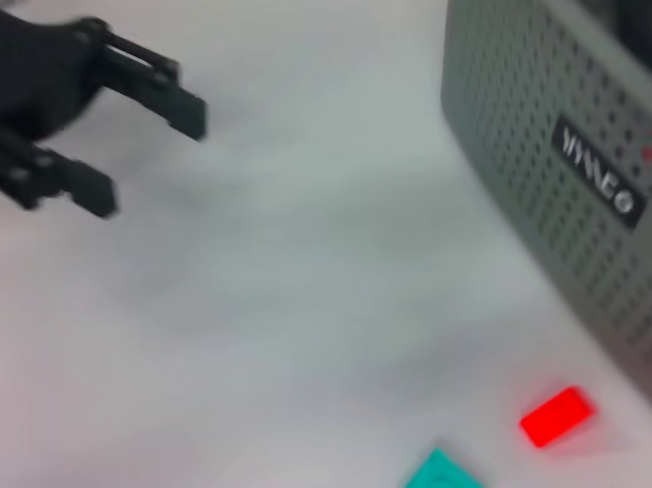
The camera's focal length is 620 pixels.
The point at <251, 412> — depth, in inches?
12.6
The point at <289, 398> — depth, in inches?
12.7
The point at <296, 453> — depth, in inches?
12.1
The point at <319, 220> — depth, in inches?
15.0
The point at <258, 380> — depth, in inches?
13.0
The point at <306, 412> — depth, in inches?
12.5
